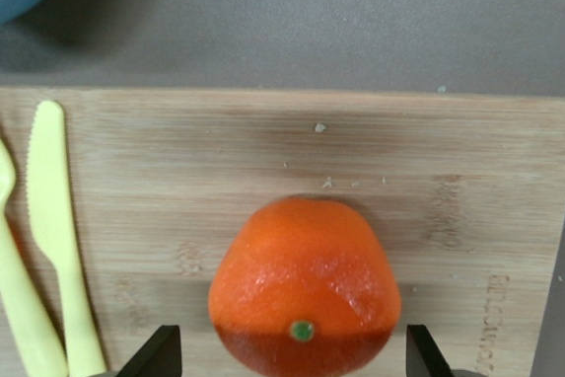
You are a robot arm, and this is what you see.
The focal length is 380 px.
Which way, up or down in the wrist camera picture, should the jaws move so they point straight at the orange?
Up
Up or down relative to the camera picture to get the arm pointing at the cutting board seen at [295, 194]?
Up
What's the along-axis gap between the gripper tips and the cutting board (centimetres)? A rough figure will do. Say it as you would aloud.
Two centimetres
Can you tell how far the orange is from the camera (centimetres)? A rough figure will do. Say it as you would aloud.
Thirteen centimetres
